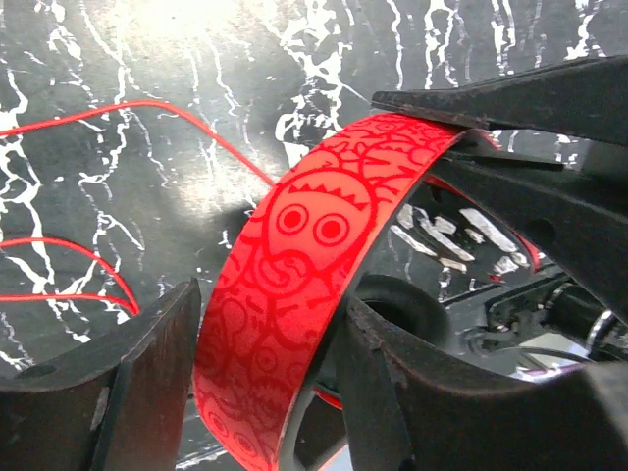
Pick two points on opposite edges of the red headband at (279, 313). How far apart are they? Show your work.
Real size ≈ 12.5 cm
Edges: (214, 433), (388, 114)
Size in pixels = √((388 − 214)² + (433 − 114)²) = 363 px
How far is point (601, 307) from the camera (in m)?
0.43
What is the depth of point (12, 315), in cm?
30.4
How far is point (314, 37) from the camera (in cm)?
30.2
